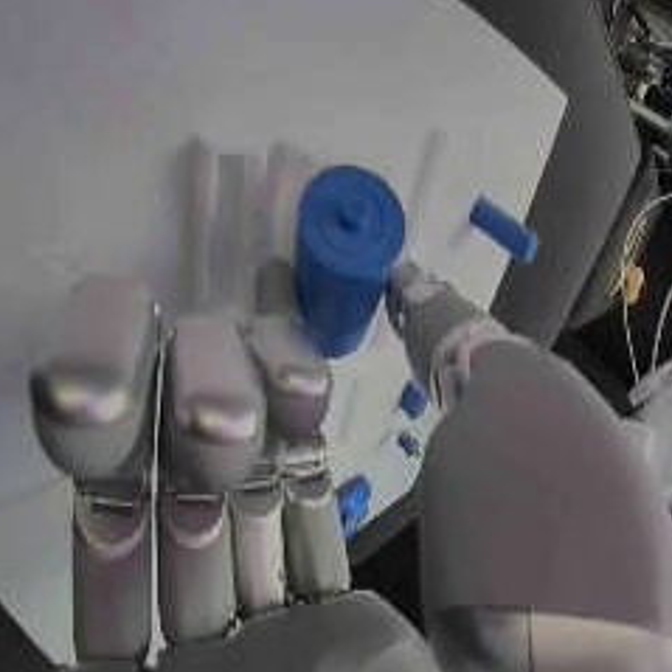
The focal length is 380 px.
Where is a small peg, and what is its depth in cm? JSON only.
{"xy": [501, 226], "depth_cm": 20.1}
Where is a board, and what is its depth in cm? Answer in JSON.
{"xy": [52, 46], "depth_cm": 6.4}
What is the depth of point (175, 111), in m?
0.095
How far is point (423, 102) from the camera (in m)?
0.153
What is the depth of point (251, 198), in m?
0.121
